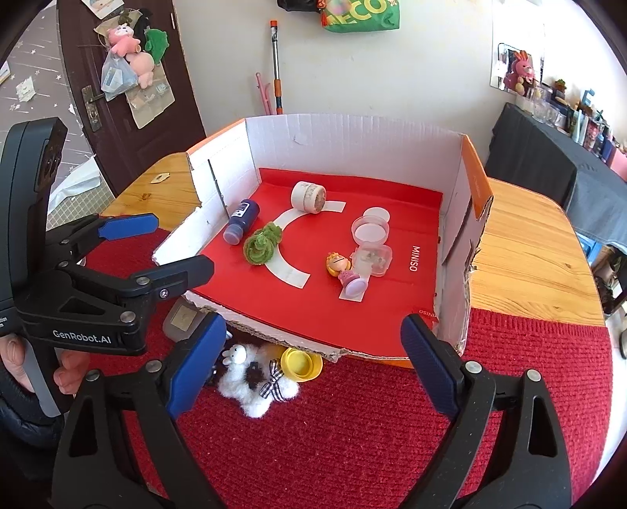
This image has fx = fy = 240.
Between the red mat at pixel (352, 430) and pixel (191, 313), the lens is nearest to the red mat at pixel (352, 430).
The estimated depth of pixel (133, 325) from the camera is 71 mm.
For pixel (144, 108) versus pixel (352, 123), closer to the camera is pixel (352, 123).
